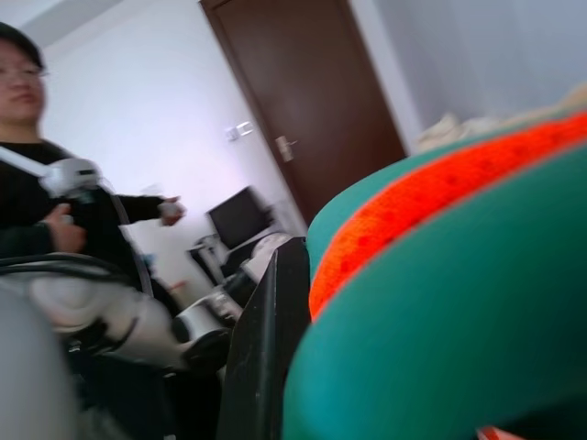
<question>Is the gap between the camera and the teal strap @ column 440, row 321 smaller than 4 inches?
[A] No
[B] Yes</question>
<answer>B</answer>
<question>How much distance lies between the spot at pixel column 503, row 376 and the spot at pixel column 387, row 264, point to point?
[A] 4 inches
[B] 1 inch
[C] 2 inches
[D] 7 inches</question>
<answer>B</answer>
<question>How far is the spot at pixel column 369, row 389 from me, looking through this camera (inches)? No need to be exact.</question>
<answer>2 inches</answer>
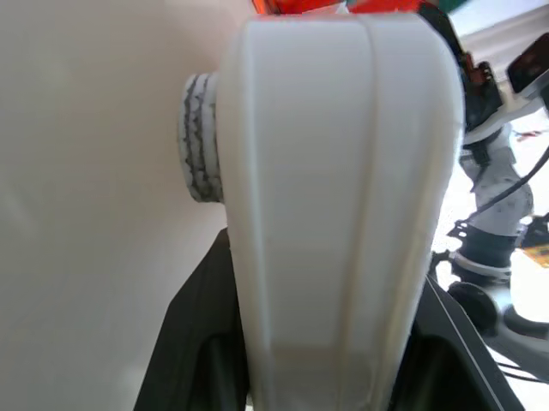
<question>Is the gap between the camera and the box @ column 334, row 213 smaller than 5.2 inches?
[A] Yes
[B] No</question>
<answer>A</answer>
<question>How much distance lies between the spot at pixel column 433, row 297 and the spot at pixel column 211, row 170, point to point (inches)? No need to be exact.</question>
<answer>2 inches</answer>
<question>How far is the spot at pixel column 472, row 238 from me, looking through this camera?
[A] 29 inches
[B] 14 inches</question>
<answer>B</answer>
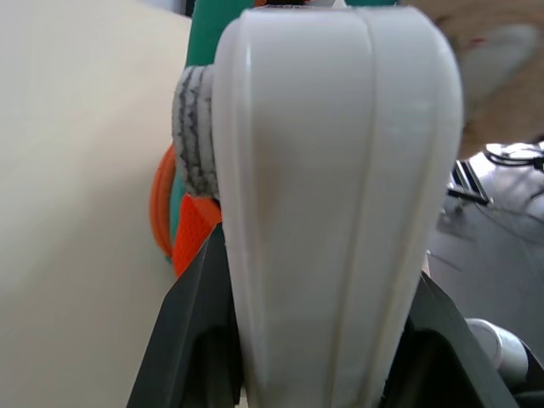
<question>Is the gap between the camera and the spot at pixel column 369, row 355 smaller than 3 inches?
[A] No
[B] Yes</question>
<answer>B</answer>
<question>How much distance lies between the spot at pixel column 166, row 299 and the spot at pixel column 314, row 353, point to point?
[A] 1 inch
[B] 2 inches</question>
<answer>A</answer>
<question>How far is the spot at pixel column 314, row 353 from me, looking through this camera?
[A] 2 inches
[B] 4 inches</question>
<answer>A</answer>
